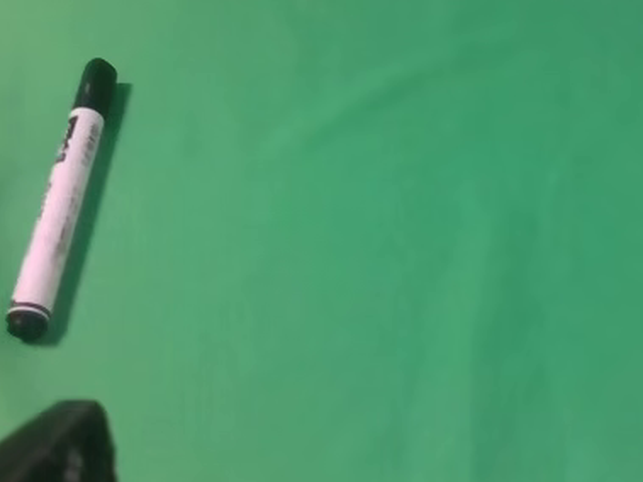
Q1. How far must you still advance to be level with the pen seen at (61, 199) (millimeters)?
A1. 302 millimeters

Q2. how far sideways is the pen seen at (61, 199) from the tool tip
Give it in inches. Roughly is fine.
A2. left: 7 inches

